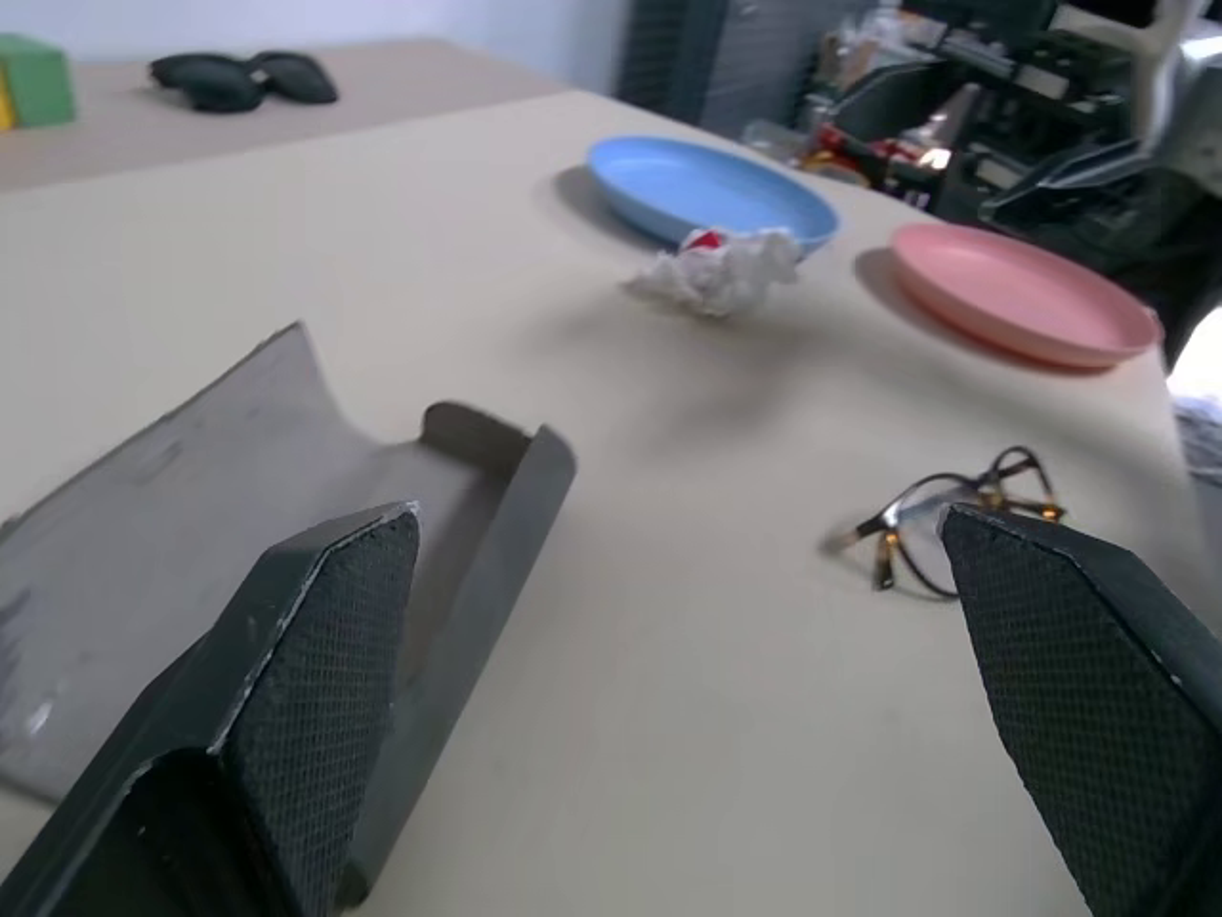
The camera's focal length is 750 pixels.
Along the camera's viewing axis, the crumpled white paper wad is 16.4 inches out.
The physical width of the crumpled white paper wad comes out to 1.8 inches.
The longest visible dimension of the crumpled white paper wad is 3.3 inches.
